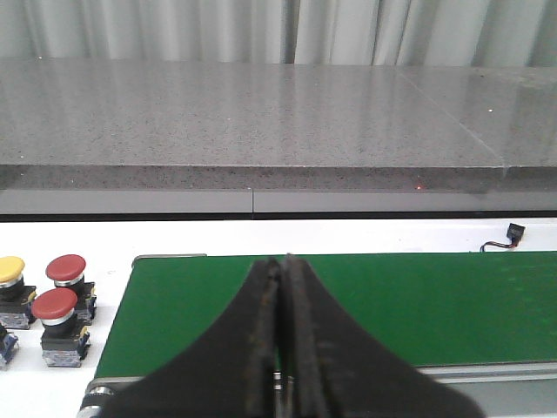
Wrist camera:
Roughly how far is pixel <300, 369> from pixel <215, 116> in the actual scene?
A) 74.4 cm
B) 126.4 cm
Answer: A)
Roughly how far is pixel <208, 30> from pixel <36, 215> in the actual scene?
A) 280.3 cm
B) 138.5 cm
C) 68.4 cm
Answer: C)
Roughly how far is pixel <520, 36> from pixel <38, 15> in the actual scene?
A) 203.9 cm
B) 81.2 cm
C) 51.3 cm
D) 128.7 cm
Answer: D)
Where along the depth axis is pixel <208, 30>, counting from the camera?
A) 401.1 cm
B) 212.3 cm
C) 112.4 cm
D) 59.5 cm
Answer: C)
